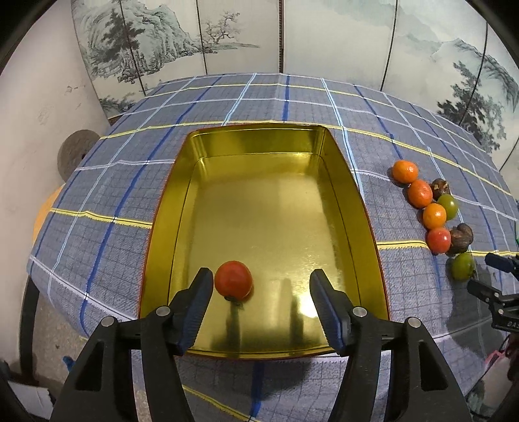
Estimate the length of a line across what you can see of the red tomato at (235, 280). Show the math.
Real size ≈ 3.0 cm
Edge pixels: (221, 295), (248, 268)
Size in the image = √((248 − 221)² + (295 − 268)²) = 38 px
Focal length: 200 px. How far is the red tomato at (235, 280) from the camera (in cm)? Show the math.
Distance from the camera = focal length × real size / size in the image = 200 × 3.0 / 38 = 15.8 cm
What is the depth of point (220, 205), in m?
0.218
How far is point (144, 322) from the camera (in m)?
0.064
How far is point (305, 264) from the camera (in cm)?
17.8
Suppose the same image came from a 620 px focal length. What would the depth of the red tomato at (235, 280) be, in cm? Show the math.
Distance from the camera = focal length × real size / size in the image = 620 × 3.0 / 38 = 48.9 cm
